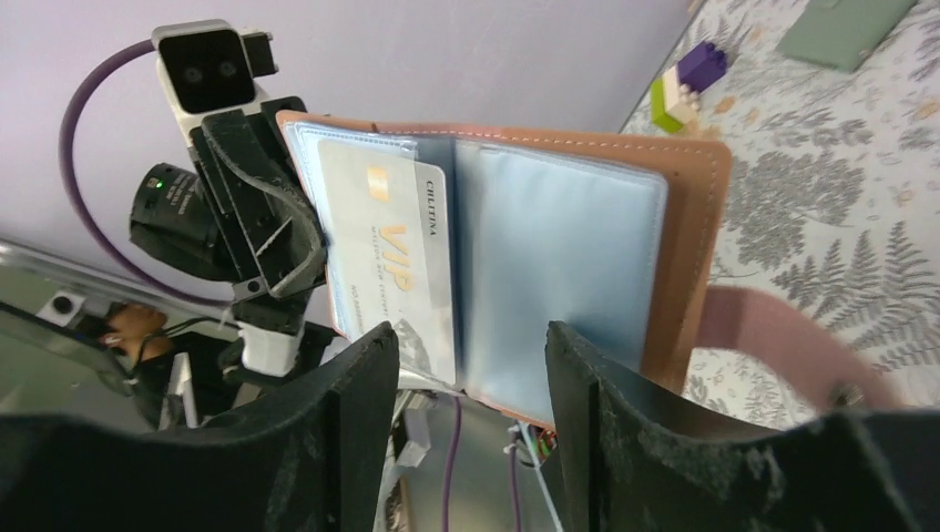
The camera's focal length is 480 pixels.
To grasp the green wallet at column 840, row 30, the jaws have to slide right.
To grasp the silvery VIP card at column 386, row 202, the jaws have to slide left.
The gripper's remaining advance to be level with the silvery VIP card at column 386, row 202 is 1.1 inches.
